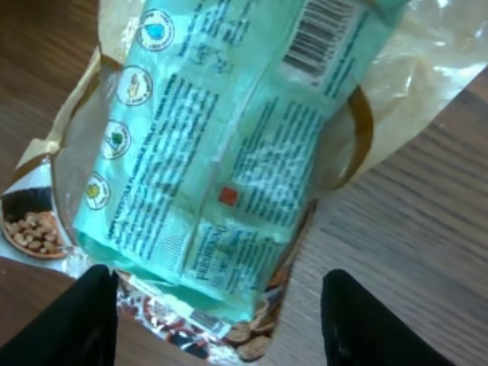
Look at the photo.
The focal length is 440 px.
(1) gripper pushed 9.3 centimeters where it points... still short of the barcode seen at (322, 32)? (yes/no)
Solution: no
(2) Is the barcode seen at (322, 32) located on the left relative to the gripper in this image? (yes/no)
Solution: no
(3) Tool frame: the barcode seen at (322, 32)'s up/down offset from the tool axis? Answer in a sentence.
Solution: In the wrist camera image, the vertical offset of the barcode seen at (322, 32) from the gripper's pointing line is 4.4 centimeters up.
